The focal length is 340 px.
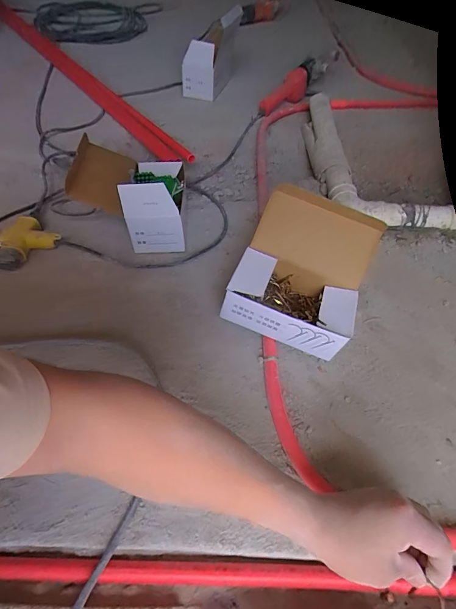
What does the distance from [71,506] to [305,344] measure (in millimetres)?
363

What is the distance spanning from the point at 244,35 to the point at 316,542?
1270 millimetres

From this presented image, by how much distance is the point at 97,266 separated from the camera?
0.635 metres

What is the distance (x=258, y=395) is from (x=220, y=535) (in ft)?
0.565

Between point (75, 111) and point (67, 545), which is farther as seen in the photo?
point (75, 111)

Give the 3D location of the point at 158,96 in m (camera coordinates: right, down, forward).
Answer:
(-0.206, -0.614, 1.016)

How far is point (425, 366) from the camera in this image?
1.720 ft

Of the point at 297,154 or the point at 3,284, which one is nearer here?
the point at 3,284

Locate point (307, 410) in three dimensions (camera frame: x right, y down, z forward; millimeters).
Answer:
(110, 147, 478)

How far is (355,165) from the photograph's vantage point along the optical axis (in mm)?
844

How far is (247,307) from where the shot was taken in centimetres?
49.0

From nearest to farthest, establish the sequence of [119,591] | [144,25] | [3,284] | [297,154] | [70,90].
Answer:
[119,591], [3,284], [297,154], [70,90], [144,25]

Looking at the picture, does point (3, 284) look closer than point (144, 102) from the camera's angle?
Yes

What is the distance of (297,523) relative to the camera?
31.4 centimetres

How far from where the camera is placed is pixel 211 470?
29.1 cm

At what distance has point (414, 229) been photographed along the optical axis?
679mm

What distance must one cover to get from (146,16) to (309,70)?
0.658 m

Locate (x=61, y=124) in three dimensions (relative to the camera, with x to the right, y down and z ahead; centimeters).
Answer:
(-42.3, -45.9, 87.9)

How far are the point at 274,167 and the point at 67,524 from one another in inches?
32.20

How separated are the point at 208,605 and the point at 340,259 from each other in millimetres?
461

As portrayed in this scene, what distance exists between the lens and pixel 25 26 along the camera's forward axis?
1.387m

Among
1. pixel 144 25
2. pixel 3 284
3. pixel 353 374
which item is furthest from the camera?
pixel 144 25

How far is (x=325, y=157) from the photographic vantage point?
2.456ft
